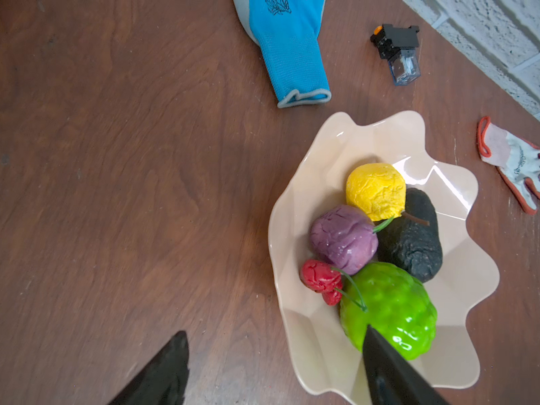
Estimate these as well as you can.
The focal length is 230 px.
Judging by eye, the point at (391, 48) is 0.306 metres from the camera.
The Euclidean distance from the point at (536, 369) to the point at (297, 305) measures 0.475 metres.
The distance between the camera and the point at (231, 305) comes out to 0.203 metres.
